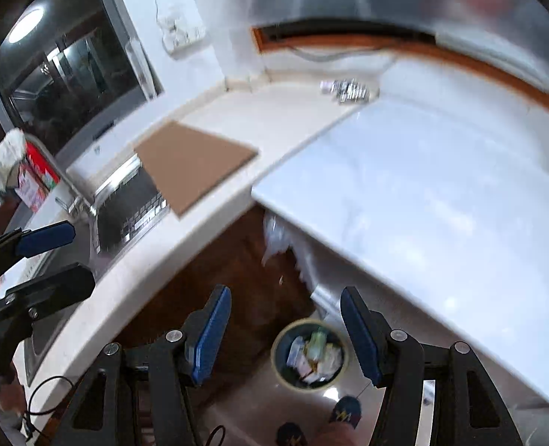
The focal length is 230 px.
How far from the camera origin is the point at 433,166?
0.929 ft

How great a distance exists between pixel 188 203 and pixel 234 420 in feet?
3.06

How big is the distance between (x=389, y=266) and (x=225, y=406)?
3.215 feet

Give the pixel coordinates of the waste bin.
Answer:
(310, 355)

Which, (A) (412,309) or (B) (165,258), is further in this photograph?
(B) (165,258)

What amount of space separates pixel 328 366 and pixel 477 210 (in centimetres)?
71.4

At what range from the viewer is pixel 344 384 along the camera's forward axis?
0.69 m

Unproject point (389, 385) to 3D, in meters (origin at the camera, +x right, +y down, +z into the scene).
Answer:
(0.037, 0.052, 0.054)

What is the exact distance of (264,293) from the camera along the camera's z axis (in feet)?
1.84

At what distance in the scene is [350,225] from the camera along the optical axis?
0.27 meters

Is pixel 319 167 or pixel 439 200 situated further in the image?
pixel 319 167

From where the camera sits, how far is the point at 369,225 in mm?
259

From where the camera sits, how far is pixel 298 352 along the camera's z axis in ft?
2.49

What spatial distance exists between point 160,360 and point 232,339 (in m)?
0.59

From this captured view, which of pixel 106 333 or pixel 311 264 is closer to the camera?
pixel 106 333

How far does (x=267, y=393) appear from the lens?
75.2 centimetres

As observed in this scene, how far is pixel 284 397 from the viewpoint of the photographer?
0.72 metres

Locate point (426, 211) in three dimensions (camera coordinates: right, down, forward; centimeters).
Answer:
(19.0, -1.7, 24.4)
